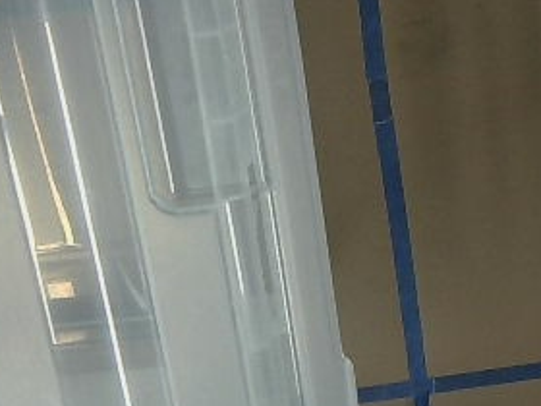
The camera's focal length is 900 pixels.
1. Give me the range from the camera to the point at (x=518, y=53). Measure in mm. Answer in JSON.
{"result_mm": 440}
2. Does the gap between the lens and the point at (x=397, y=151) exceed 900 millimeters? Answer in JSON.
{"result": false}
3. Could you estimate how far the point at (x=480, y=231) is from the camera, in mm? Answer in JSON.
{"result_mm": 472}
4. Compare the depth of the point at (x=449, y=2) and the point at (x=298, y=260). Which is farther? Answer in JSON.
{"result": "point at (x=449, y=2)"}
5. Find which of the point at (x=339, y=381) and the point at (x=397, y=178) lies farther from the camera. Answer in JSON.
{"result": "point at (x=397, y=178)"}
